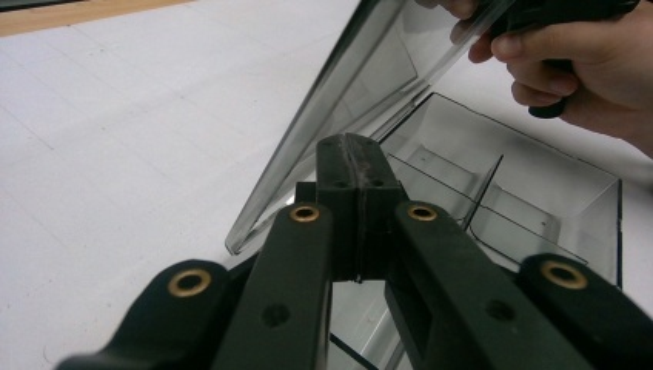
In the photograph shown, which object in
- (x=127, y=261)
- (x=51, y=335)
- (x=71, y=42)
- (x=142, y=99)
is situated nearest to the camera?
(x=51, y=335)

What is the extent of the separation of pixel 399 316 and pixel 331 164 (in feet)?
0.146

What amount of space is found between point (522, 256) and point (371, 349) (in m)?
0.111

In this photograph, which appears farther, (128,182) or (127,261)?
(128,182)

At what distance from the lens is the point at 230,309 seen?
2.45 inches

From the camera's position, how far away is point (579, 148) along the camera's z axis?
29.9 cm

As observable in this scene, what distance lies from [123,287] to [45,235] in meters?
0.051

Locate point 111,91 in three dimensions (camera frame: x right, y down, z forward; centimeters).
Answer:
(-15.8, -6.9, 24.4)

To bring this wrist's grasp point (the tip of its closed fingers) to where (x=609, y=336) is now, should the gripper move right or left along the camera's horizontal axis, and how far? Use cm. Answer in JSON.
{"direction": "right", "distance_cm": 3.7}

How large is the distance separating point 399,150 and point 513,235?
9.5 cm

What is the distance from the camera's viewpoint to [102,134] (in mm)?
212

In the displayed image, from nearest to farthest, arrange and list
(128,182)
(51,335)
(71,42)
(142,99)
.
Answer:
(51,335), (128,182), (142,99), (71,42)

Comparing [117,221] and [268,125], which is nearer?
[117,221]

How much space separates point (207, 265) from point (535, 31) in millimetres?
228

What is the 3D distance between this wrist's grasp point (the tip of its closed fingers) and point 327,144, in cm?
1.0

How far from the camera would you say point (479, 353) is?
4.6 centimetres

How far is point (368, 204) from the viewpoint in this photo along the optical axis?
0.277ft

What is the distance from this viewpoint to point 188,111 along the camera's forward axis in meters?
0.242

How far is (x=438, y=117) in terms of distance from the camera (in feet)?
0.770

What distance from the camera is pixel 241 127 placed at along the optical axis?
0.240 meters

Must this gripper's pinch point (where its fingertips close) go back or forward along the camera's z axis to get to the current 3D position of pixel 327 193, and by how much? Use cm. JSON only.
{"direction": "back", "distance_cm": 2.3}

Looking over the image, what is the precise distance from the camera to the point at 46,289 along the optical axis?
0.141 metres

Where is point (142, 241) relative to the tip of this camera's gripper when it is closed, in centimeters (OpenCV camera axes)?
(-9.6, 3.2, 5.7)

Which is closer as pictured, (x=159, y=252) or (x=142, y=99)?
(x=159, y=252)

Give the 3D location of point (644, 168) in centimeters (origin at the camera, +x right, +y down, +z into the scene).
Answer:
(28.2, -1.5, 29.5)

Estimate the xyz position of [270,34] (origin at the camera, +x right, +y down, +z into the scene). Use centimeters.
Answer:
(-6.1, -16.2, 35.9)
